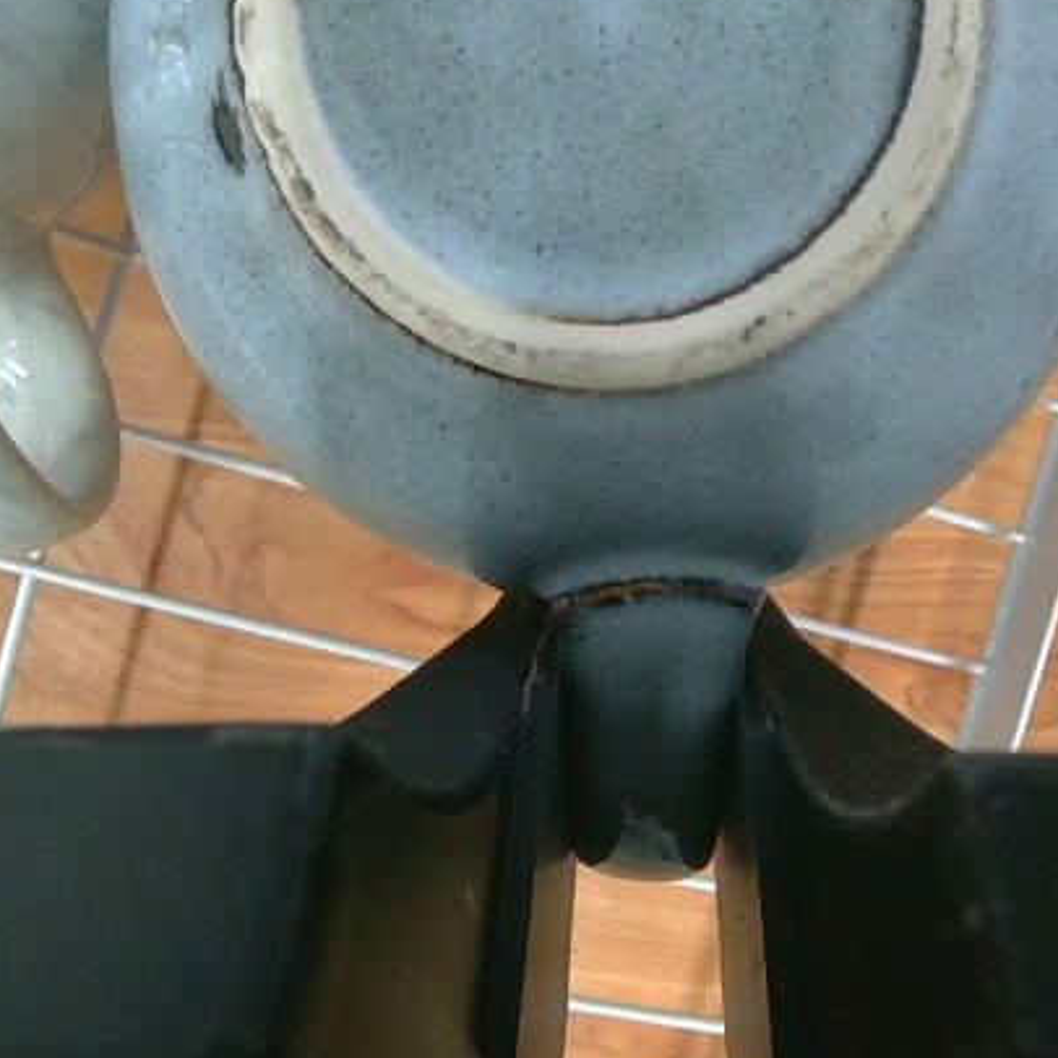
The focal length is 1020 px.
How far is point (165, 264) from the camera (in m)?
0.079
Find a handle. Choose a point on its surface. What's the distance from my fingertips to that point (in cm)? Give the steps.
Where the fingertips would meet: pixel (651, 576), depth ≈ 14.9 cm
Handle: pixel (655, 647), depth ≈ 9.3 cm
Ahead = object depth - fingertip depth = 9.3 - 14.9 = -5.6 cm
Right of the fingertips ≈ 0.1 cm
Down from the fingertips ≈ 0.0 cm
Straight-line distance = sqrt(ahead^2 + right^2 + down^2) = sqrt((-5.6)^2 + 0.1^2 + 0.0^2) = 5.6 cm
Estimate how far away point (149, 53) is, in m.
0.072
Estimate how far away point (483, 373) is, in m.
0.075
